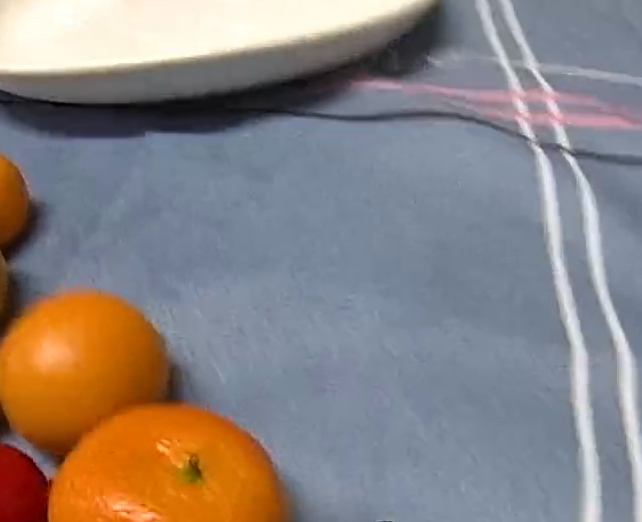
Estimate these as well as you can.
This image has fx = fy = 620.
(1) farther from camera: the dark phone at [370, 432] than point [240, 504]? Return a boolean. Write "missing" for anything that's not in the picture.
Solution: missing
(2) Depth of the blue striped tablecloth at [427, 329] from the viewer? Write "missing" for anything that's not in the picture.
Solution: 15.6 centimeters
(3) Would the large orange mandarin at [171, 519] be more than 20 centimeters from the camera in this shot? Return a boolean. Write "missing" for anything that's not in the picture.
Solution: false
